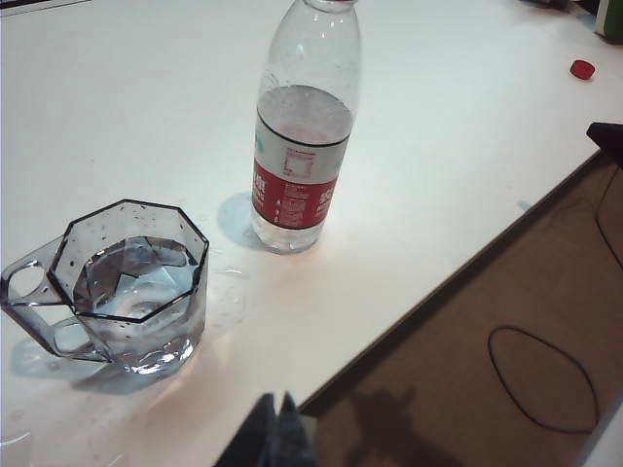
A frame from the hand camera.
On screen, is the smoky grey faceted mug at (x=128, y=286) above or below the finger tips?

above

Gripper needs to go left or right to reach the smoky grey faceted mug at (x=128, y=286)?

left

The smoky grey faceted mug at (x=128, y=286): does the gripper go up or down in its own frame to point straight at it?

down

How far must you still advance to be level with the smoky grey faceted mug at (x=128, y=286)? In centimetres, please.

18.8

